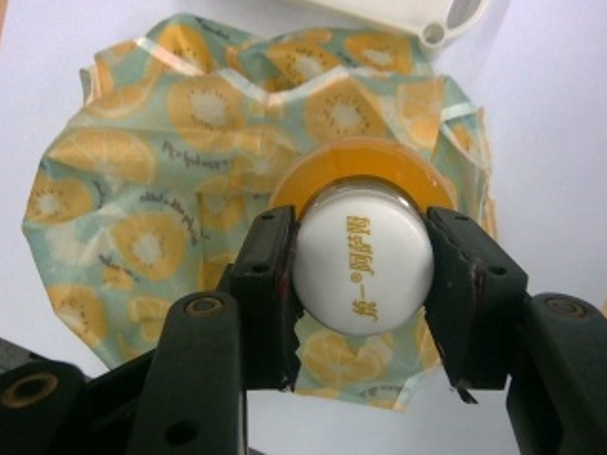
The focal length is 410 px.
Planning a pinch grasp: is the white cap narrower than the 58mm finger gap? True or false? True
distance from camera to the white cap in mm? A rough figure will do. 92
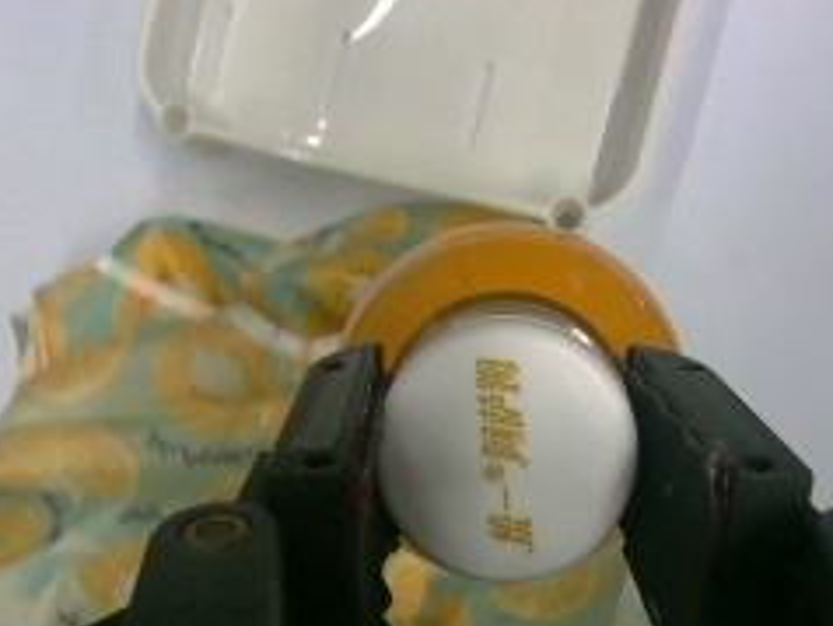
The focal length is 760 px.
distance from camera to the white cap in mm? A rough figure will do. 91
